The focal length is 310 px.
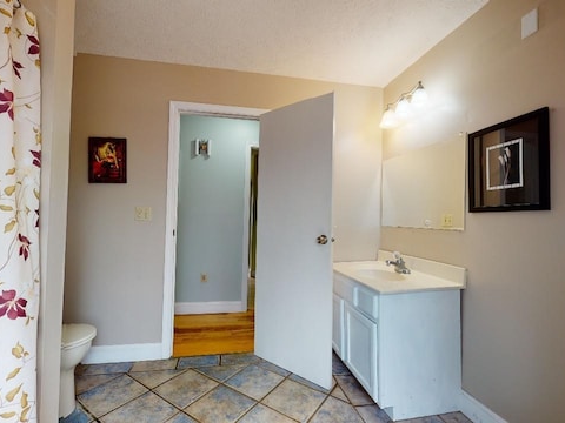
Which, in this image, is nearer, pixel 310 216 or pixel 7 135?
pixel 7 135

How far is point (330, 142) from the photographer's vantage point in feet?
6.59

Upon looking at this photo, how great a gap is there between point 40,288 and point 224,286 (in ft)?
7.96

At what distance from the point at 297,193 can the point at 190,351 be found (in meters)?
1.54

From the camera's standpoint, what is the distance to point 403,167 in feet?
7.82

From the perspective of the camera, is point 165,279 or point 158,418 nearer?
point 158,418

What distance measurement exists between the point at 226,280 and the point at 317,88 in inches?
87.6

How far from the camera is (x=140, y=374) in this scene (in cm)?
209

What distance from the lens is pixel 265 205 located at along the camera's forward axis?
239 cm

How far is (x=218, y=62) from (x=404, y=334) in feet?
7.52

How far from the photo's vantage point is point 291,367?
217cm

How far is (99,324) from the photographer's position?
2242mm

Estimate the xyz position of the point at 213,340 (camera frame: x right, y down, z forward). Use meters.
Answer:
(-0.61, 1.13, 2.68)

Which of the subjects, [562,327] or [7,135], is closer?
[7,135]

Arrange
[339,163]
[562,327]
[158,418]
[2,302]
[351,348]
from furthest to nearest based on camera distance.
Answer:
[339,163], [351,348], [158,418], [562,327], [2,302]

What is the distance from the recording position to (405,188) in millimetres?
2353

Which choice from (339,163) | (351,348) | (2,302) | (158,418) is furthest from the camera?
(339,163)

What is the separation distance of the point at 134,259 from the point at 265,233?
102 cm

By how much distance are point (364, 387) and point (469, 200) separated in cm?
127

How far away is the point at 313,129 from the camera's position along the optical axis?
209 cm

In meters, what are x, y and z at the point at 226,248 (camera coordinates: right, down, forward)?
(-0.64, 0.42, 3.49)

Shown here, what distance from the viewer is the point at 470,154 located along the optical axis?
5.88 feet

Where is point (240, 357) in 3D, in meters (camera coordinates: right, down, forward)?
(-0.32, 1.13, 2.36)
